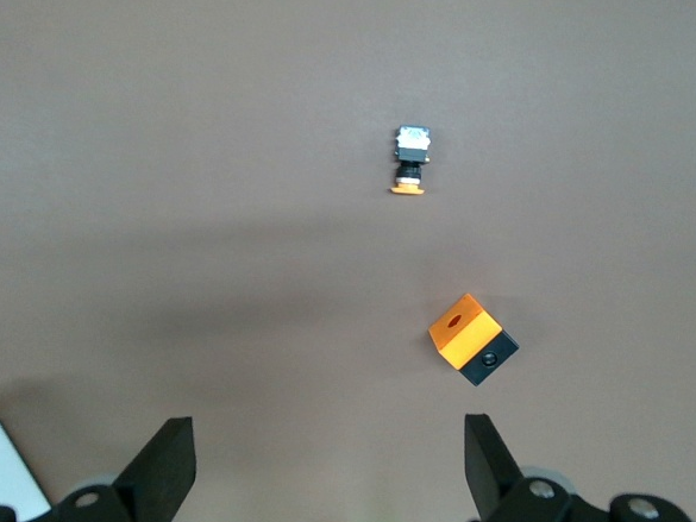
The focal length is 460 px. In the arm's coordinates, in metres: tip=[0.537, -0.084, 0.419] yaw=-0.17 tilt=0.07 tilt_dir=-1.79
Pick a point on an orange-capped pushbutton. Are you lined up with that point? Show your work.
Orange-capped pushbutton: at (411, 161)
Going straight down, the gripper lands at: (348, 242)
Error right in the picture ~ 0.074 m
Error up in the picture ~ 0.098 m
Picture right, in the arm's axes = (cos(yaw), sin(yaw)) = (cos(-0.17), sin(-0.17)) = (0.986, -0.169)
Picture up, in the arm's axes = (-sin(yaw), cos(yaw)) = (0.169, 0.986)
Move = error right * picture right + error up * picture up = 0.074 * (0.986, -0.169) + 0.098 * (0.169, 0.986) = (0.090, 0.084) m
Target = tip + move = (0.537, -0.084) + (0.090, 0.084) = (0.627, 0.000) m
Length of the move = sqrt(0.090**2 + 0.084**2) = 0.123 m
Lined up (within 0.02 m)? 0.123 >= 0.02, so no
